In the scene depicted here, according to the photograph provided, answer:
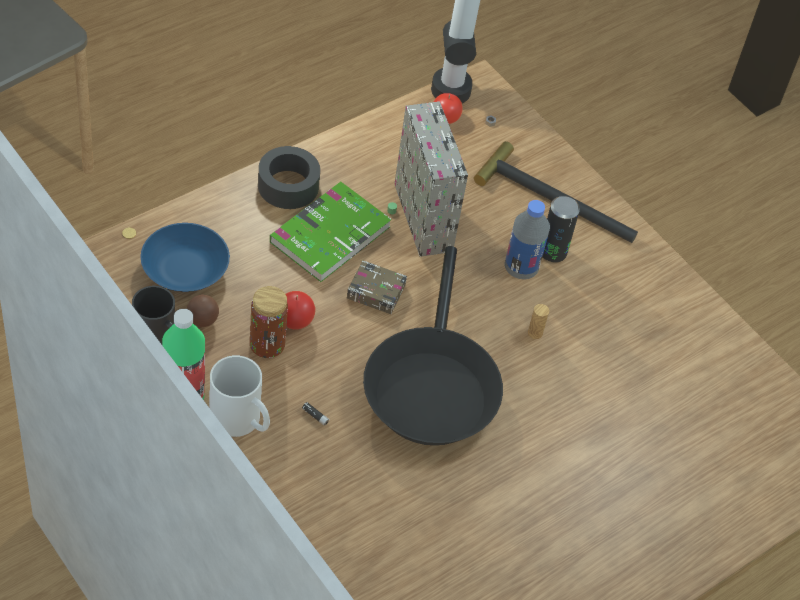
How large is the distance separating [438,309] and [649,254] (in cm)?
45.5

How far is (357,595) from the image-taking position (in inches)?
101.86

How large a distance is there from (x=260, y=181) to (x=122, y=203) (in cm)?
117.0

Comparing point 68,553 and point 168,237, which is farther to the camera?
point 68,553

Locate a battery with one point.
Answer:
(315, 413)

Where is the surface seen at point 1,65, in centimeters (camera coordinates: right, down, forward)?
(-90.9, -53.5, 374.9)

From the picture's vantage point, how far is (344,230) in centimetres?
301.5

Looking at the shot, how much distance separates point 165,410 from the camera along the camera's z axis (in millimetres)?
2402

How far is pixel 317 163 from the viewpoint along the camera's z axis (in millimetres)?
3074

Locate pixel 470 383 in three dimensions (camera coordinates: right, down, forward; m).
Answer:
(0.122, 0.145, 2.854)

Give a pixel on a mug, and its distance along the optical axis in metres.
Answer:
(237, 384), 2.767 metres

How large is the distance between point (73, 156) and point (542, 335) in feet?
5.69

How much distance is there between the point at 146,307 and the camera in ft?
9.31

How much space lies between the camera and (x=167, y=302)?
2822mm

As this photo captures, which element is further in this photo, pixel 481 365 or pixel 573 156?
pixel 573 156

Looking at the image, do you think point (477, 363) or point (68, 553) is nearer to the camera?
point (477, 363)

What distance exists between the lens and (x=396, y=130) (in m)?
3.21

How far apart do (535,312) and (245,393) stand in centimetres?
52.7

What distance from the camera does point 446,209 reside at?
293.1cm
